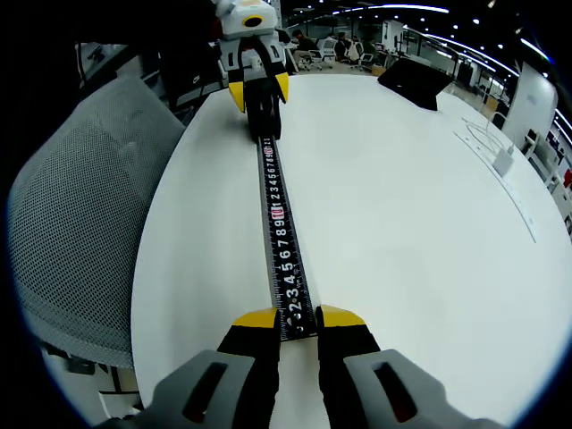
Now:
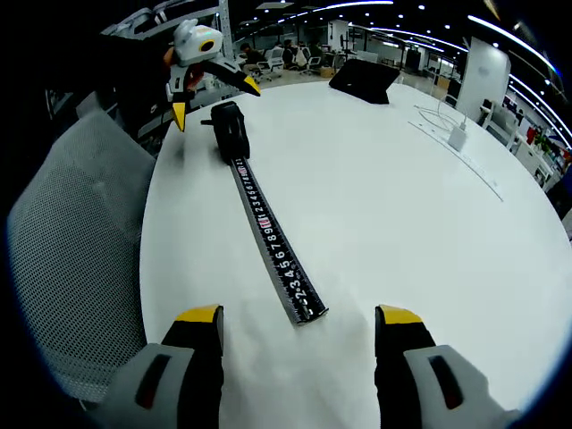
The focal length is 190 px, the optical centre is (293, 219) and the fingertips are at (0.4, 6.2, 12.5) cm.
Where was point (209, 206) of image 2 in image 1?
[225, 183]
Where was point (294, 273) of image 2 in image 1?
[295, 279]
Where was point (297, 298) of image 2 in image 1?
[289, 309]
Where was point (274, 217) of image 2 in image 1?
[290, 209]
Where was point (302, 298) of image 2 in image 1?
[295, 310]
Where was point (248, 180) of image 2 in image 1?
[271, 162]
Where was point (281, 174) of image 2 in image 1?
[310, 162]
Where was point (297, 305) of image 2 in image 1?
[287, 317]
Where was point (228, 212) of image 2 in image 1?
[244, 192]
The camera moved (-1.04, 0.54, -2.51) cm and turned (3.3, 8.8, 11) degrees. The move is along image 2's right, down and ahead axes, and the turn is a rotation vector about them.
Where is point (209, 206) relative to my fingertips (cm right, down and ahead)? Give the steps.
Match in image 1: (225, 183)
Lens distortion: too large to triangulate
Estimated depth ≈ 22.1 cm
Right of the camera ≈ -10.5 cm
Down from the camera ≈ -1.7 cm
From the fingertips = (right, down, depth) − fingertips = (-10.5, -1.7, 22.1) − (0.4, 6.2, 12.5) = (-10.9, -7.9, 9.6) cm
Between the fingers? no
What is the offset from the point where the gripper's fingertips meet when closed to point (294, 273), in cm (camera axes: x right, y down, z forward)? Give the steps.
Match in image 1: (295, 279)
Lens distortion: small
Corrected for the turn = (295, 279) rotated by (-3.3, -8.8, -11) degrees = (278, 293)
Shift in y = 293 − 273 = 20 px
Pixels from centre = 293 − 219 = 74 px
Depth = (focal length × move down − pixels from centre × move ahead) ÷ shift = (190 × 0.54 − 74 × (-2.51)) ÷ 20 = (102.6 − (-185.74)) ÷ 20 = 288.34 ÷ 20 = 14.4 cm
Right of the camera = (x − centre x) × depth ÷ focal length = (294 − 293) × 14.4 ÷ 190 = 0.1 cm
Down from the camera = (y − centre y) × depth ÷ focal length = (273 − 219) × 14.4 ÷ 190 = 4.1 cm
From the fingertips = (right, down, depth) − fingertips = (0.1, 4.1, 14.4) − (0.4, 6.2, 12.5) = (-0.3, -2.1, 1.9) cm
Between the fingers? no
